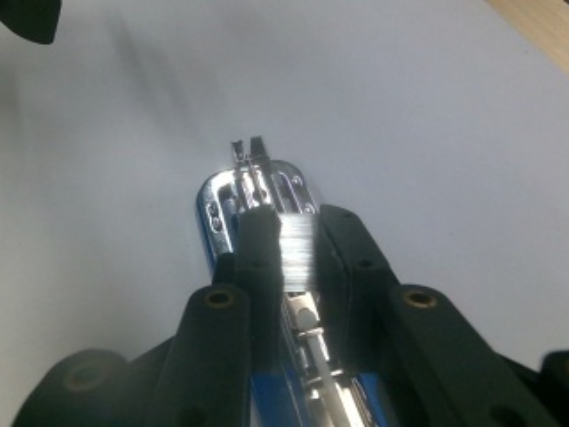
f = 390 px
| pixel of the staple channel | (313, 342) |
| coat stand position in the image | no coat stand in this image |
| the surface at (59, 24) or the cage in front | not in view |
